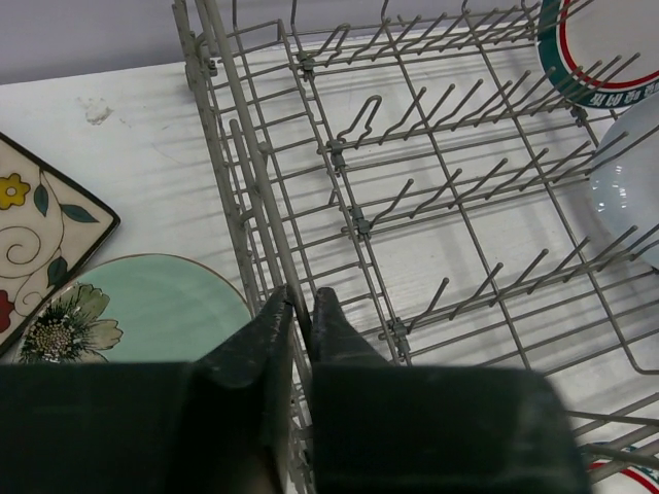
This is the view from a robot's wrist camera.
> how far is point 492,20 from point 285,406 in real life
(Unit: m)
0.577
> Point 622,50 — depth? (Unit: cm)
41.6
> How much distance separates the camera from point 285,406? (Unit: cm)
10.4
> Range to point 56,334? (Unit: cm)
33.7
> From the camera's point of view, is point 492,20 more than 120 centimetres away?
Nope
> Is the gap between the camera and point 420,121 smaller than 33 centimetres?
Nope
